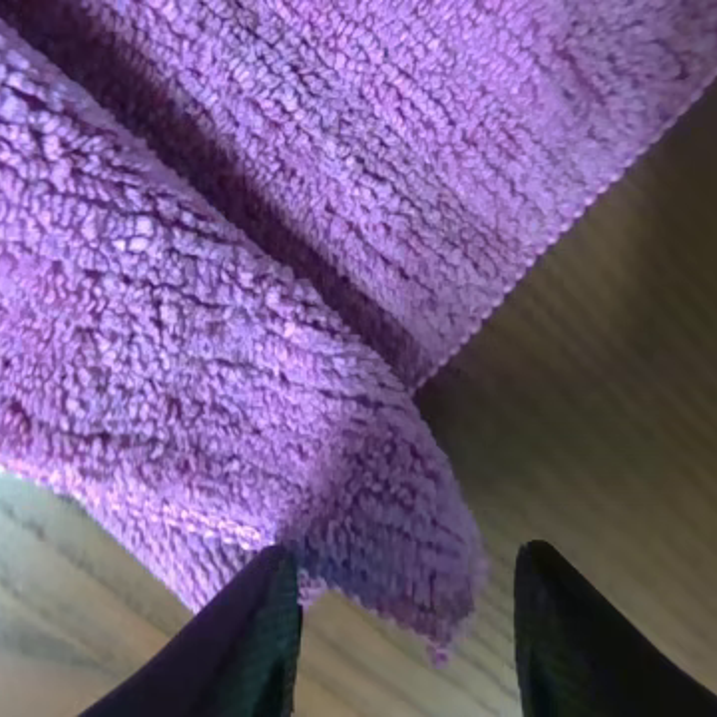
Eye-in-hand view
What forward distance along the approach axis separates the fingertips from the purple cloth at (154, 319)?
0.019 meters
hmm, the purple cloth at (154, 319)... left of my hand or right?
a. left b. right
a
